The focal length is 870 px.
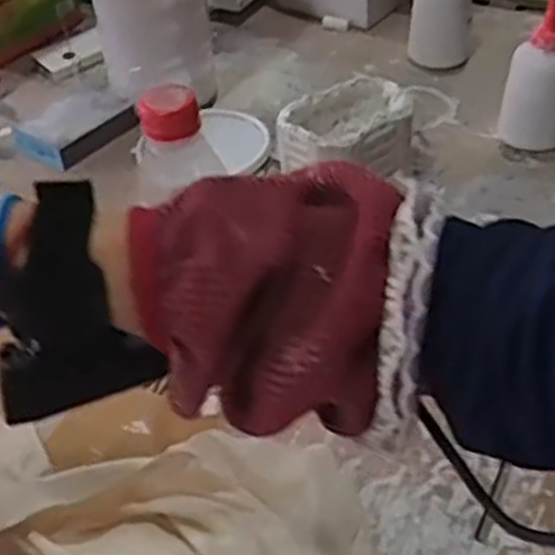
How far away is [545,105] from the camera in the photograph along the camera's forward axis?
0.812m

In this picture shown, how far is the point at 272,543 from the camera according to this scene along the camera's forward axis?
479 mm

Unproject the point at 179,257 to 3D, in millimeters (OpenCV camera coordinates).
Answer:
(-35, -7, 308)

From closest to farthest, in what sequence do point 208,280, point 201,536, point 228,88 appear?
1. point 208,280
2. point 201,536
3. point 228,88

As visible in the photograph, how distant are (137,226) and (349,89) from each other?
0.452m

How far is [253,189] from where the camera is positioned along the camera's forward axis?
323 mm

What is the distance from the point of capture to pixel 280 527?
0.488 metres

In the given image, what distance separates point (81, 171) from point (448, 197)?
344 mm

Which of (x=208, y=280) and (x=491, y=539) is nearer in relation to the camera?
(x=208, y=280)

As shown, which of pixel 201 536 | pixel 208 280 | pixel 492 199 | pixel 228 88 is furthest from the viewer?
pixel 228 88

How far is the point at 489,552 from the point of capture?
1.654 feet

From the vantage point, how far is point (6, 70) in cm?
95.1

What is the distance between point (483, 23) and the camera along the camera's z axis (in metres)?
0.999

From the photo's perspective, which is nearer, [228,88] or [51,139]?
[51,139]

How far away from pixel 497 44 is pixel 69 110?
0.488m

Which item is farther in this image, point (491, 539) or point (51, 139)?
point (51, 139)

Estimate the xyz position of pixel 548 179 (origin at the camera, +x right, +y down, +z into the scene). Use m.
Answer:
(0.245, -0.089, 0.775)

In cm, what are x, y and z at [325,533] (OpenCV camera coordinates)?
(2.6, 13.6, 47.3)

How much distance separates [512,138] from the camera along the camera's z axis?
2.739ft

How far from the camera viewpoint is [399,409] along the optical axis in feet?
1.006

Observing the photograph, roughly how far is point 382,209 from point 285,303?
0.162ft

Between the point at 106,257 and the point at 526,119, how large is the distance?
60.7cm

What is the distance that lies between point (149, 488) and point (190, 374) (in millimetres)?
205
